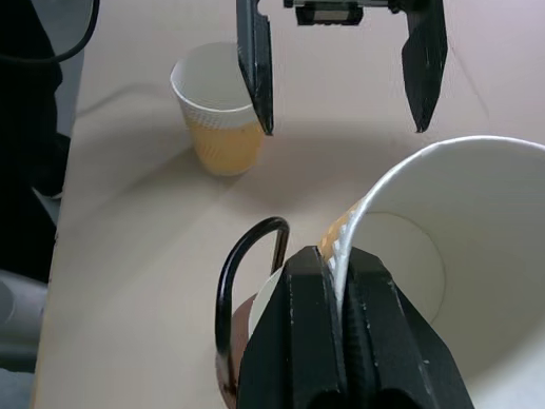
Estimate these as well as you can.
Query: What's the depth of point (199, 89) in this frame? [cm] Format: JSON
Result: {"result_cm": 32.1}
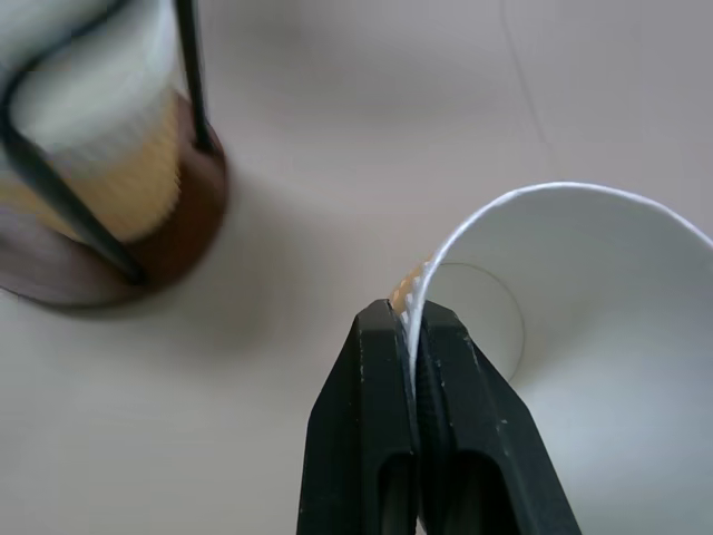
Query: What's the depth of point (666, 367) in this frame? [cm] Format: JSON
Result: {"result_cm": 10.8}
